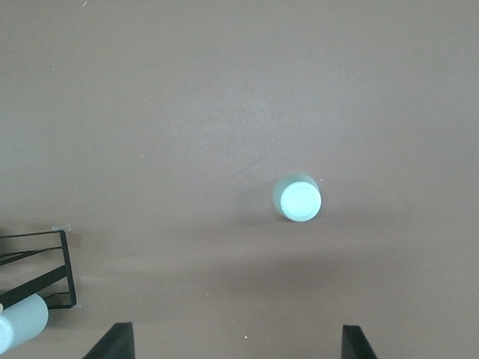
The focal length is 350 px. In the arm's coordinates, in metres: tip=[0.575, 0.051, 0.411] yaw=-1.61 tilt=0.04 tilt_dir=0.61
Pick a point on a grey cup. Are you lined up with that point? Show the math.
Grey cup: pixel (7, 325)
Spot straight below the gripper: (261, 220)
Error right in the picture: about -0.316 m
Error up in the picture: about -0.110 m
Picture right, in the arm's axes = (cos(yaw), sin(yaw)) = (cos(-1.61), sin(-1.61)) = (-0.039, -0.999)
Picture up, in the arm's axes = (-sin(yaw), cos(yaw)) = (0.999, -0.039)
Move = error right * picture right + error up * picture up = -0.316 * (-0.039, -0.999) + (-0.110) * (0.999, -0.039) = (-0.098, 0.320) m
Goal = tip + move = (0.575, 0.051) + (-0.098, 0.320) = (0.477, 0.371) m
Length of the move = sqrt((-0.098)^2 + 0.320^2) = 0.335 m
Lined up (within 0.02 m)? 0.335 >= 0.02, so no
